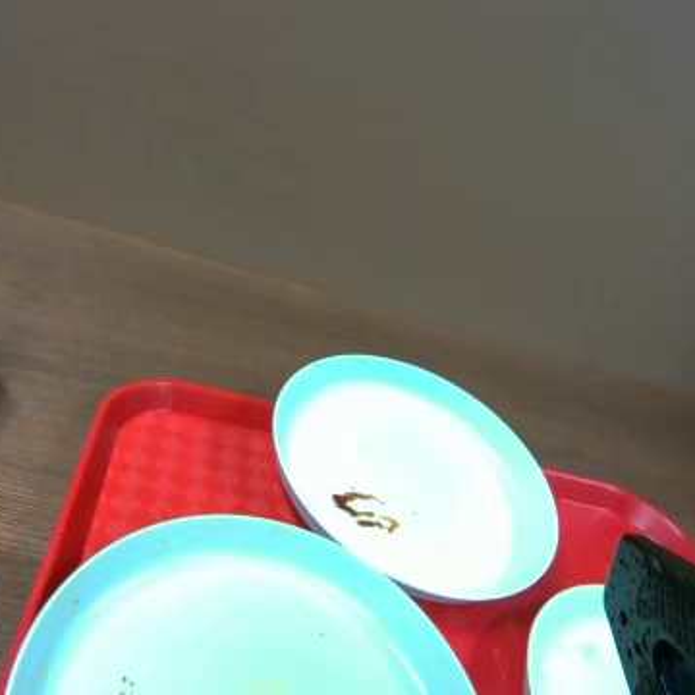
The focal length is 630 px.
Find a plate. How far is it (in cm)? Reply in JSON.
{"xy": [224, 607], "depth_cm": 27.6}
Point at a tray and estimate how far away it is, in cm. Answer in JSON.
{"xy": [176, 456], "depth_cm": 35.7}
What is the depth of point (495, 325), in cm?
67.9
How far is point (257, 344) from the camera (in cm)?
50.5
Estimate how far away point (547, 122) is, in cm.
57.1
